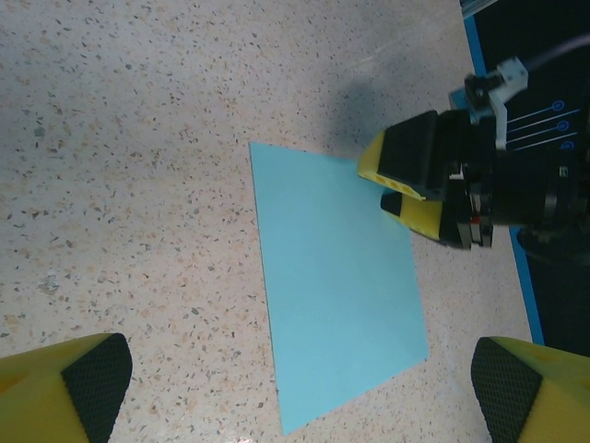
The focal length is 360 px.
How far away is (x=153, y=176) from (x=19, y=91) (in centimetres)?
7.0

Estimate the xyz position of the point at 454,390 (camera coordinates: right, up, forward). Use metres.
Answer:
(0.172, -0.183, 0.383)

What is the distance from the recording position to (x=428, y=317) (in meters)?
0.374

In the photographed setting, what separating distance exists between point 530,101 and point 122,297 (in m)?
0.737

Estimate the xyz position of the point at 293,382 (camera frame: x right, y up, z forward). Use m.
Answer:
(-0.001, -0.109, 0.241)

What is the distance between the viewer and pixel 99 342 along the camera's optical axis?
8.2 cm

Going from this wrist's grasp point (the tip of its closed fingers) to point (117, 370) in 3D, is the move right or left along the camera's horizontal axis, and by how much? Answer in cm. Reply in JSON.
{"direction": "left", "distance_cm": 4.5}

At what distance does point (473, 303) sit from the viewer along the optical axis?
1.494 ft

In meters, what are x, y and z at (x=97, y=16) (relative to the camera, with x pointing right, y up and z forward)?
(-0.109, 0.113, 0.195)

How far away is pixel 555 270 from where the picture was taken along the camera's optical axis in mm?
616

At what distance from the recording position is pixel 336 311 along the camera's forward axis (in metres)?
0.282

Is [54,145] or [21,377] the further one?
[54,145]

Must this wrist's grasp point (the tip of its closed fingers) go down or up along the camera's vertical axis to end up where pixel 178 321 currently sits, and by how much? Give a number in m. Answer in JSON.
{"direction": "down", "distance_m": 0.021}

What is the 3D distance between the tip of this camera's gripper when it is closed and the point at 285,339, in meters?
0.157

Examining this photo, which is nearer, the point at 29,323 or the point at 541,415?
the point at 541,415

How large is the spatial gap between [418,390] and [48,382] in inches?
13.58

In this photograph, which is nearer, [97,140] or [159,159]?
[97,140]

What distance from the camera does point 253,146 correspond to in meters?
0.254

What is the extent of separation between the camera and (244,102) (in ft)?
0.839

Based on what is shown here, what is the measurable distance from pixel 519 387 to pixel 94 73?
22.2cm

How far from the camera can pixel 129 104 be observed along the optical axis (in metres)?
0.199

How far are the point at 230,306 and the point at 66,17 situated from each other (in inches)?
7.08

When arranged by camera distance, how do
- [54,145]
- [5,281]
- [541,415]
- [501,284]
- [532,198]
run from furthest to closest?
1. [501,284]
2. [532,198]
3. [54,145]
4. [5,281]
5. [541,415]

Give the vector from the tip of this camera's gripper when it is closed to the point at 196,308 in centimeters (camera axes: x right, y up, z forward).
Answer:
(-5.7, -1.6, 11.1)

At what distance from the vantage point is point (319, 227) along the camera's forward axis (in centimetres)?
28.5

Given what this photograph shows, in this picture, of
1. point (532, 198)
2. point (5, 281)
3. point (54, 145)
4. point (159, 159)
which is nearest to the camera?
point (5, 281)

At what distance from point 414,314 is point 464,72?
0.442 metres
